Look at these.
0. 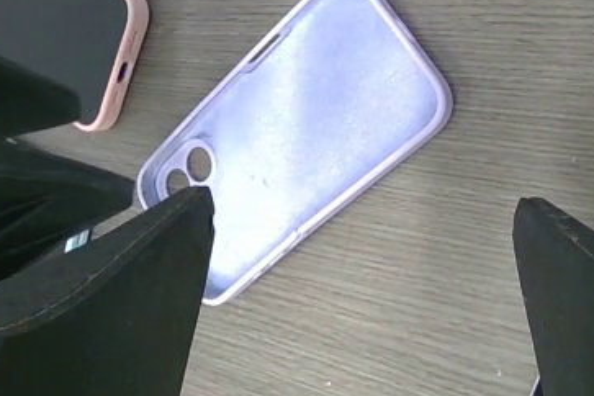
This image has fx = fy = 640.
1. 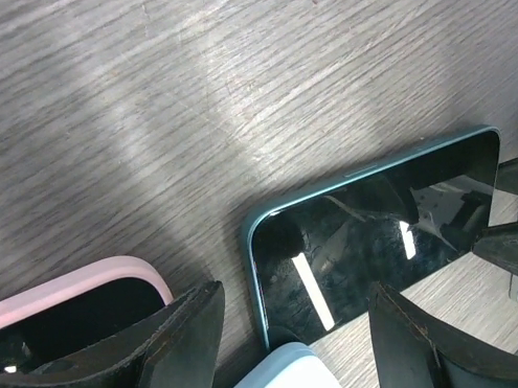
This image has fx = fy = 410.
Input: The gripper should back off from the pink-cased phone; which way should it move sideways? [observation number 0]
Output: right
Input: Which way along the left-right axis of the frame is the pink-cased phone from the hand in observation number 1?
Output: left
